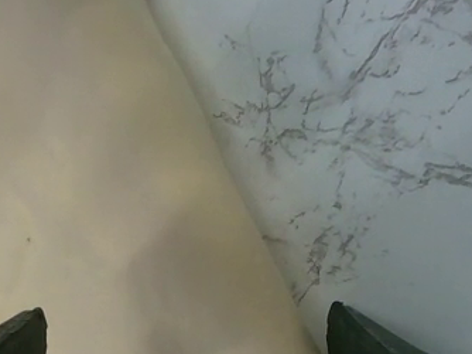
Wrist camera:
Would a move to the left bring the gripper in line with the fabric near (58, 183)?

Yes.

